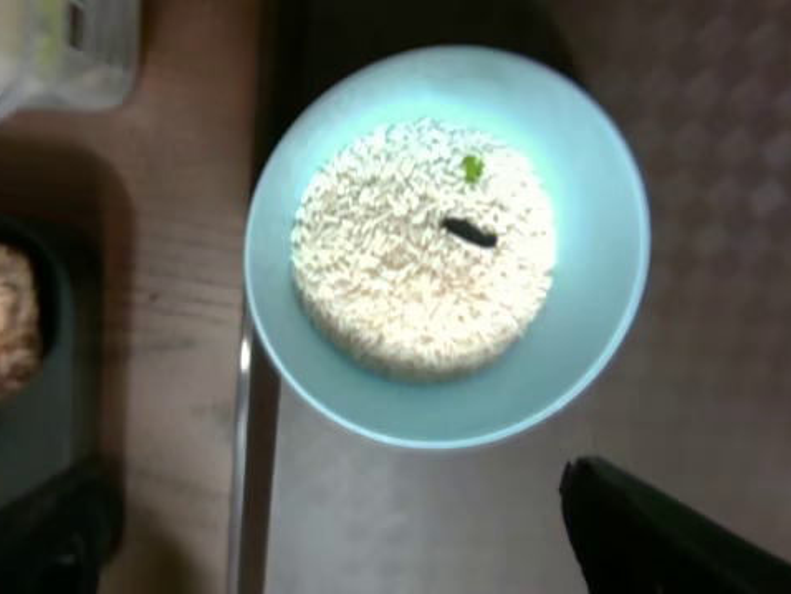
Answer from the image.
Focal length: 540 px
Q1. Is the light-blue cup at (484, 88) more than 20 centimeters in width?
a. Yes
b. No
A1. b

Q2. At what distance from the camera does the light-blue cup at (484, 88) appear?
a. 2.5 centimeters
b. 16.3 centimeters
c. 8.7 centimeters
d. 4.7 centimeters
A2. b

